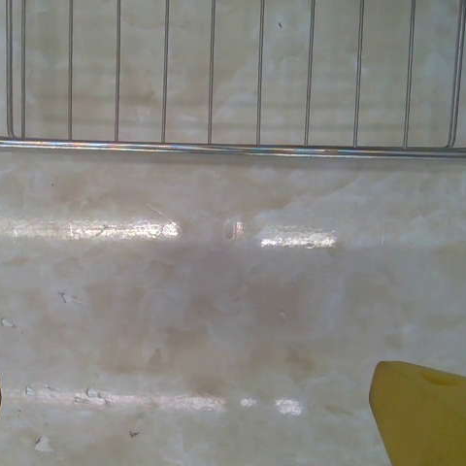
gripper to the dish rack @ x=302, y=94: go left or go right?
Hmm, right.

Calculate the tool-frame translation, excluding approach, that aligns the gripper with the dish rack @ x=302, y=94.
Move the gripper 8.2 centimeters to the right and 4.7 centimeters up.

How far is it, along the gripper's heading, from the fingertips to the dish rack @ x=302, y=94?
That'd be 20.5 centimeters.

